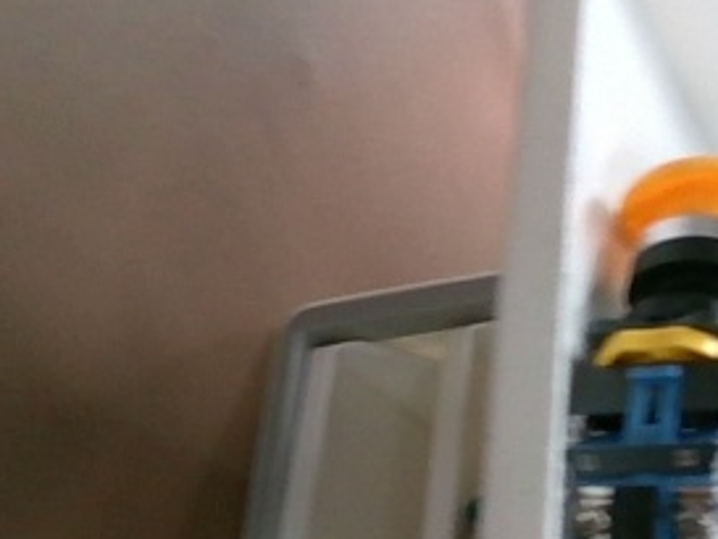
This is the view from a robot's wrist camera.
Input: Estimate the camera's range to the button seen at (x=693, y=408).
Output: 16.4 cm
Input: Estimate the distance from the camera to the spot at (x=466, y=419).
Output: 38.6 cm
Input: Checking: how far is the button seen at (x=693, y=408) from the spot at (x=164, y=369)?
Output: 25.8 cm
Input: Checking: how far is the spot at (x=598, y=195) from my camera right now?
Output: 20.5 cm
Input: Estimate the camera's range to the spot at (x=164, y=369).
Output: 38.9 cm
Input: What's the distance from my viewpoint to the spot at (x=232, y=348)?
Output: 42.6 cm
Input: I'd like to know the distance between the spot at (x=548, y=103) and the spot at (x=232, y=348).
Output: 26.9 cm
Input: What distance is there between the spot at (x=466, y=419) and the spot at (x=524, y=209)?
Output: 22.5 cm
